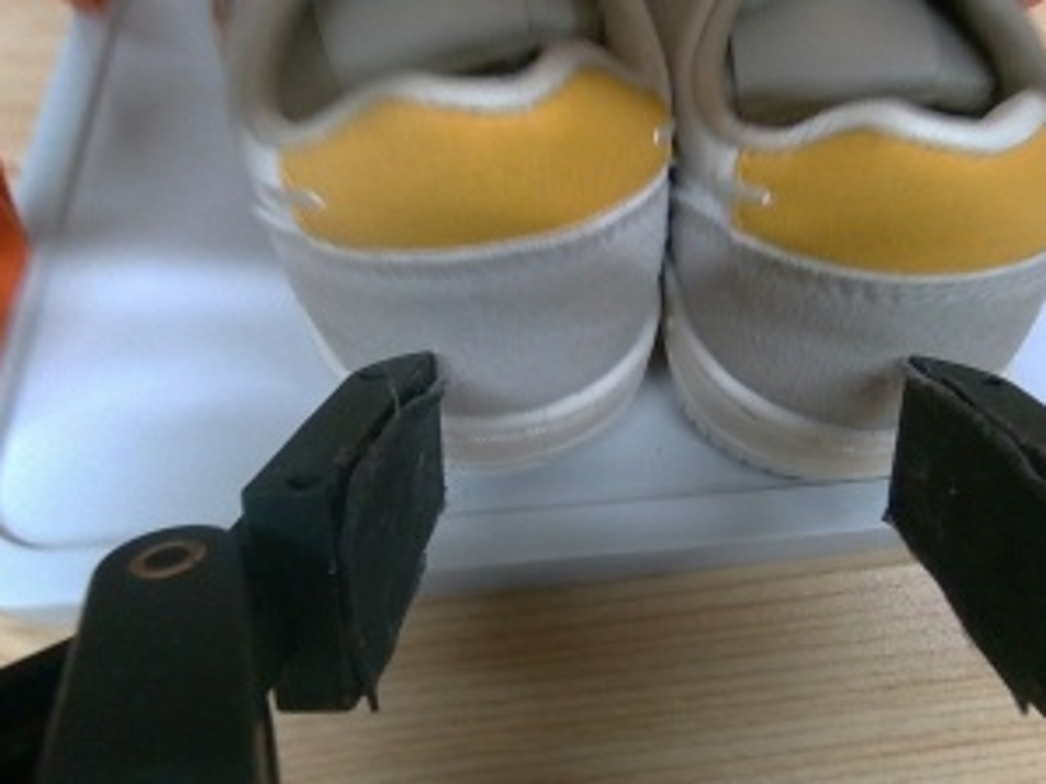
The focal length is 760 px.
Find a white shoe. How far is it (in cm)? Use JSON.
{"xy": [453, 250], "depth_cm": 9.0}
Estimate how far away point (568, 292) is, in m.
0.098
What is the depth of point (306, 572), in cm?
6.6
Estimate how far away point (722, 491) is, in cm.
13.6
